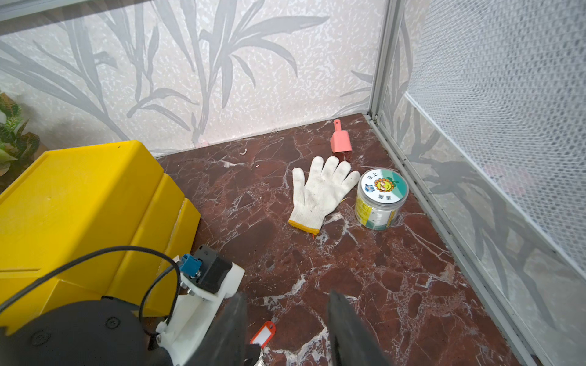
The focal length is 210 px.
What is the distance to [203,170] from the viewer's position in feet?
1.99

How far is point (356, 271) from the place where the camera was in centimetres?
37.8

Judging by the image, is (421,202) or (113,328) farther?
(421,202)

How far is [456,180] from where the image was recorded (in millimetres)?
425

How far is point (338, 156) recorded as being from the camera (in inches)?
21.87

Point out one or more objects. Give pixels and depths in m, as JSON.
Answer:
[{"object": "sunflower-lidded jar", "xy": [381, 199], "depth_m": 0.361}, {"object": "pink scoop", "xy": [340, 143], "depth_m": 0.552}, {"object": "white glove", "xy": [319, 194], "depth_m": 0.485}, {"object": "marble table", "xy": [396, 285], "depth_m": 0.356}]

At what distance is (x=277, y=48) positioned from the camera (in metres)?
0.54

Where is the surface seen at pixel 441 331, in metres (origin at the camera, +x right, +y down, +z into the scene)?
(0.234, 0.207, 0.310)

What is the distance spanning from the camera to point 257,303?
0.37 metres

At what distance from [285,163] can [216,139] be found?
286 mm

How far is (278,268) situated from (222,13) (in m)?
0.55

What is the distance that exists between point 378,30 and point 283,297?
644mm

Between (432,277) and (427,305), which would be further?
(432,277)

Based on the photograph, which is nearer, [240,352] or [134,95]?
[240,352]

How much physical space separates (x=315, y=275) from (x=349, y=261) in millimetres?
71

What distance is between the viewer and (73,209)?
0.26 meters

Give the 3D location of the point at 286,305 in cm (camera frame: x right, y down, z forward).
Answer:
(0.1, 19.9, 36.3)

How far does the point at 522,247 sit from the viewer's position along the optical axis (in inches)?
12.58
